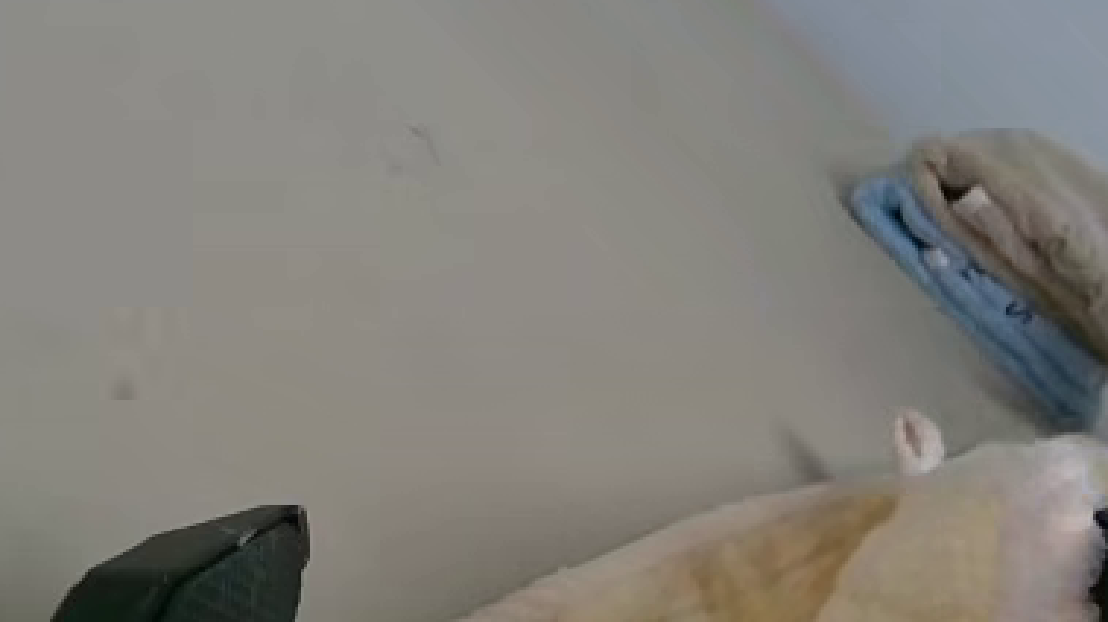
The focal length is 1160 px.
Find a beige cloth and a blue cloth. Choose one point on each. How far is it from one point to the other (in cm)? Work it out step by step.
Beige cloth: at (1065, 235), depth ≈ 51.3 cm
Blue cloth: at (1024, 343), depth ≈ 53.9 cm
Offset in the image plane ≈ 4.7 cm
Depth offset = 53.9 - 51.3 = 2.6 cm
Distance = √(offset in the image plane² + depth offset²) = √(4.7² + 2.6²) = 5.4 cm
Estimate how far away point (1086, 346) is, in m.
0.530
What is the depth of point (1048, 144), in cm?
56.9
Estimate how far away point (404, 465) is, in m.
0.206
